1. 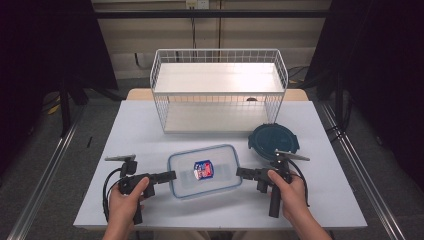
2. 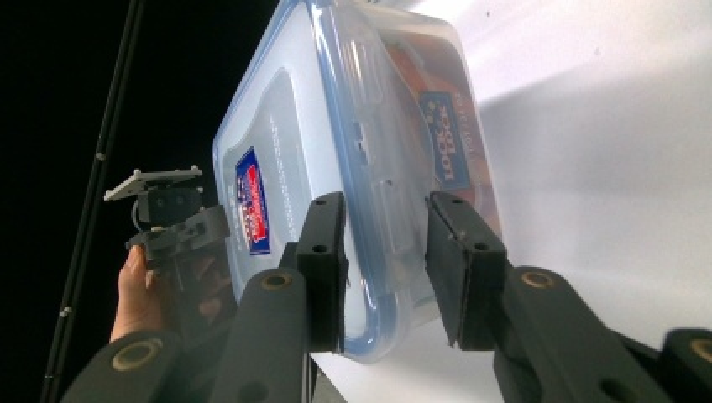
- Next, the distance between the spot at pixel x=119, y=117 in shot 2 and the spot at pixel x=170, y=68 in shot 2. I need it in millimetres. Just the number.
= 226
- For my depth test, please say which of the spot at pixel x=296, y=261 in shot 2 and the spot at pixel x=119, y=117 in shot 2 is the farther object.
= spot at pixel x=119, y=117 in shot 2
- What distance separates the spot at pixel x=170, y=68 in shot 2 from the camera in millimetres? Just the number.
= 1183
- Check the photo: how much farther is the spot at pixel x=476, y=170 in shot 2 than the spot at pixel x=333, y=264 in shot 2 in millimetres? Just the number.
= 81
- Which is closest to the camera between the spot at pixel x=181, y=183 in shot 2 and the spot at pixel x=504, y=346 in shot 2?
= spot at pixel x=504, y=346 in shot 2
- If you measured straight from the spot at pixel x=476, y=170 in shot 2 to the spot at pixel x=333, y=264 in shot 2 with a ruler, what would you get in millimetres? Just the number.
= 103
